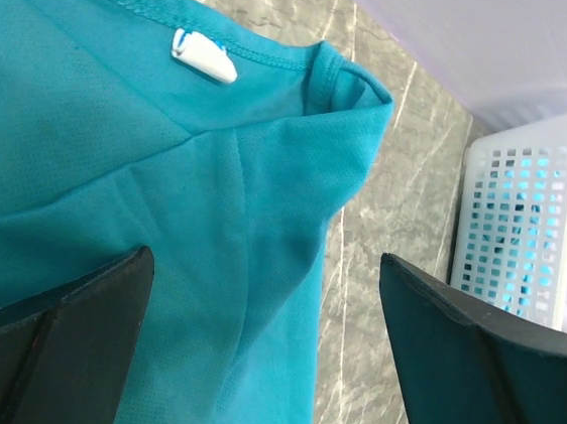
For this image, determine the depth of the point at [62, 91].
123 millimetres.

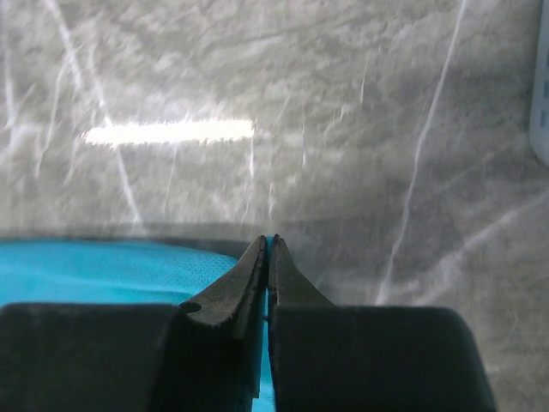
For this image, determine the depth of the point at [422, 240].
160 millimetres.

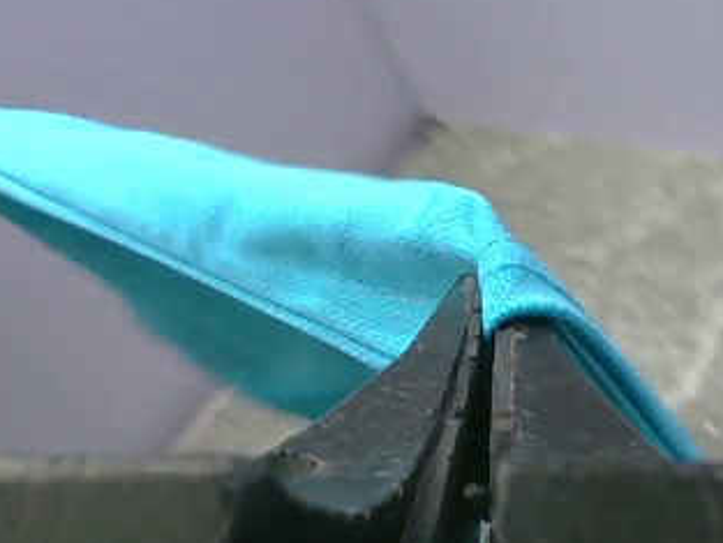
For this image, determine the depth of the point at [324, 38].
1066 millimetres.

